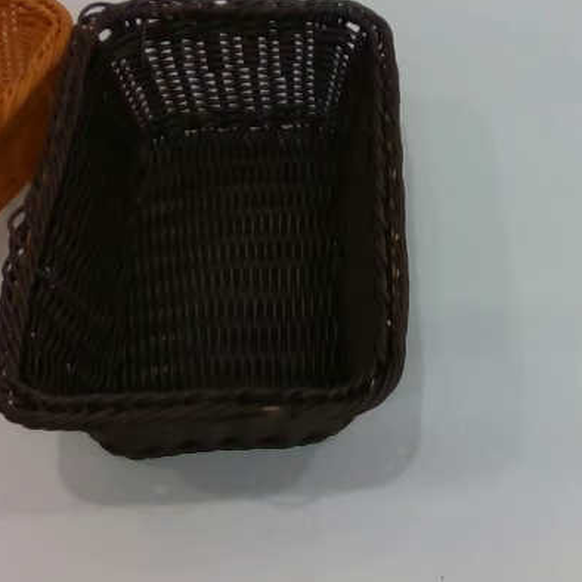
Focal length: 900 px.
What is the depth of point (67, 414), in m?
0.419
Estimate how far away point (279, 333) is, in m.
0.532
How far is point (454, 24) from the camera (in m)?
0.681
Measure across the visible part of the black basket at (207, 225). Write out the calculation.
Actual size ≈ 20.6 cm
Edges: (25, 200), (407, 252)
Size in the image = √((407 - 25)² + (252 - 200)²) = 386 px
